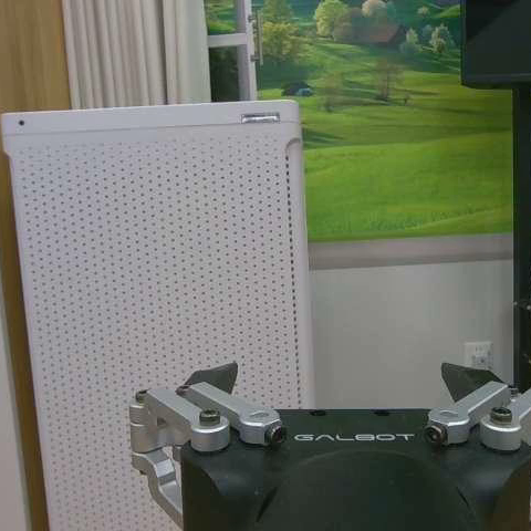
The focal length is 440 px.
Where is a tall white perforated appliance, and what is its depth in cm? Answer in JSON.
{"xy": [163, 226], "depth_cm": 81.7}
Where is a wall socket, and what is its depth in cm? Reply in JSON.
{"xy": [477, 351], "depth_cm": 137.5}
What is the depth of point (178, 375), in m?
0.849
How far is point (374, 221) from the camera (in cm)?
134.1
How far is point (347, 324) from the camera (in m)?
1.380
